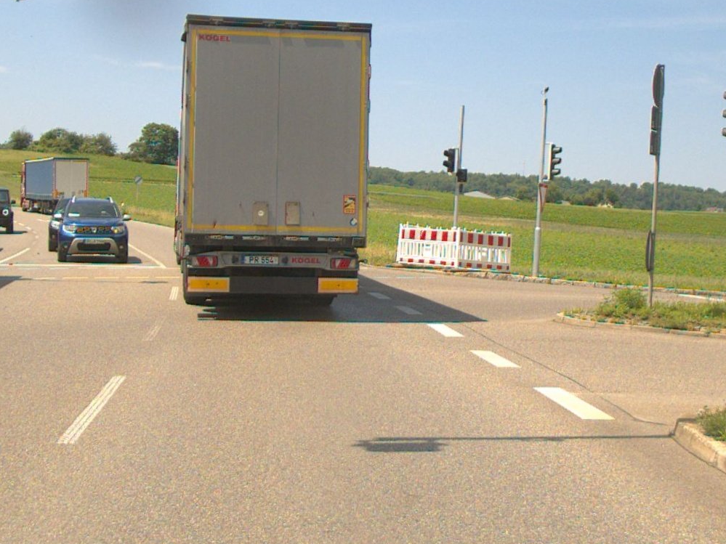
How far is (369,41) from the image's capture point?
1572 centimetres

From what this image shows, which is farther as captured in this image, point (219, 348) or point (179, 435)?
point (219, 348)

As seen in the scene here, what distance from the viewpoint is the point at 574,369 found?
12.0 m

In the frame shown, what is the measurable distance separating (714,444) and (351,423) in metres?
2.59

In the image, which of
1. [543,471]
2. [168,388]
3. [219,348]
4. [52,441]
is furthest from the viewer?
[219,348]

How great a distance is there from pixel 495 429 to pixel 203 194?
780cm

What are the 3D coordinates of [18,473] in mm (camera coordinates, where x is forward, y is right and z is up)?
(6845, -1993, -1112)

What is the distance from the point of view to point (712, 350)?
46.9 feet

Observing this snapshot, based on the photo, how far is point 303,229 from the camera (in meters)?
15.8

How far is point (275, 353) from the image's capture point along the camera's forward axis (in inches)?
505

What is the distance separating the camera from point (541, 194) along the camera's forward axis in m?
29.0

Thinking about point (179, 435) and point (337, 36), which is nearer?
point (179, 435)

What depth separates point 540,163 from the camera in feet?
96.6

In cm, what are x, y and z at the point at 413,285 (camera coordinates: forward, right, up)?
(2620, 113, -27)

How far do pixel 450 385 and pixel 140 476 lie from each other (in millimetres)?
4407

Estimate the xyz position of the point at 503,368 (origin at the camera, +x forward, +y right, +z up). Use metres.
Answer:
(11.87, 1.41, -0.92)

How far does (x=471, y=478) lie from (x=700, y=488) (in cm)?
130

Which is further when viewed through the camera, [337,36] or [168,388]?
[337,36]

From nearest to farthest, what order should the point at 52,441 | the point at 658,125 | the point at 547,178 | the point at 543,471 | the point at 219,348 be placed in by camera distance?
the point at 543,471 → the point at 52,441 → the point at 219,348 → the point at 658,125 → the point at 547,178

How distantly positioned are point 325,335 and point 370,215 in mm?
1802

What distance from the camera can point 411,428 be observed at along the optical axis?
27.9 feet

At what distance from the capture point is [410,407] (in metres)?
9.40

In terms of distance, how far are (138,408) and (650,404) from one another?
13.6ft
